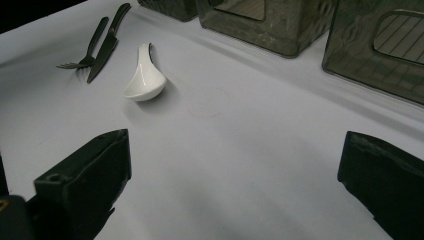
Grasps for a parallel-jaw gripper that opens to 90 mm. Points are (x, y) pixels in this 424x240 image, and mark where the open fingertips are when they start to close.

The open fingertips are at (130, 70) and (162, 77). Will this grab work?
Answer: No

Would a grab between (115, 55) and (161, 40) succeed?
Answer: No

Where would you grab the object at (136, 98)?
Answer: [[125, 81], [165, 65]]

